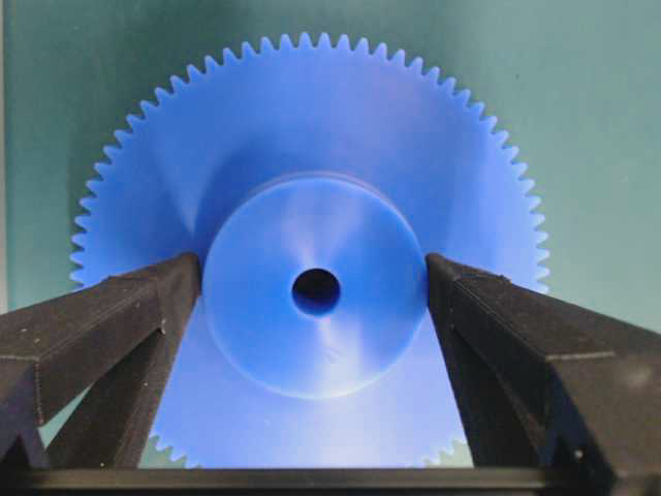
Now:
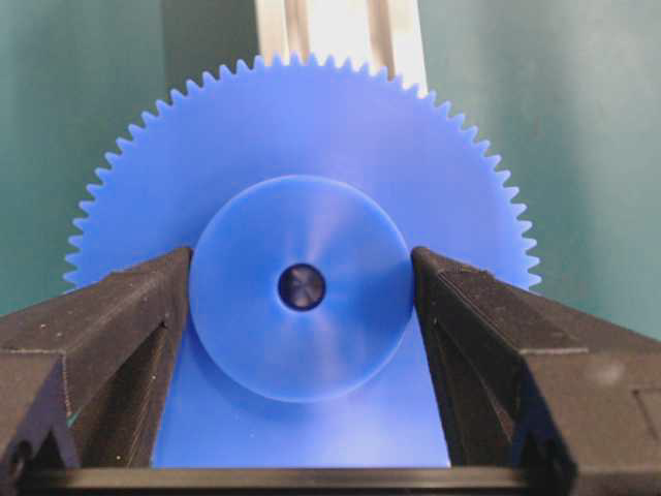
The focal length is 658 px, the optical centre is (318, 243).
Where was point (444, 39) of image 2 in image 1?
out of view
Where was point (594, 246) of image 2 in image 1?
out of view
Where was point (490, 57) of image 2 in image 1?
out of view
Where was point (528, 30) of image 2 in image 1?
out of view
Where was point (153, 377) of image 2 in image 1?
moved
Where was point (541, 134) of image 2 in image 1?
out of view
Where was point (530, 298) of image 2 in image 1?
on the gripper
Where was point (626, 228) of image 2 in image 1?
out of view
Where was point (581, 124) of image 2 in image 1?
out of view
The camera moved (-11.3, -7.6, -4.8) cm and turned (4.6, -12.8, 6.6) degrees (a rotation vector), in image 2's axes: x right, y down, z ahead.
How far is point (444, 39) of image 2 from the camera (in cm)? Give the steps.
Same point in image 1: out of view, so can't triangulate
Depth by eye: about 21.3 cm
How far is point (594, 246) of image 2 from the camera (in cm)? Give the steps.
Same point in image 1: out of view, so can't triangulate
Depth by eye: about 21.6 cm
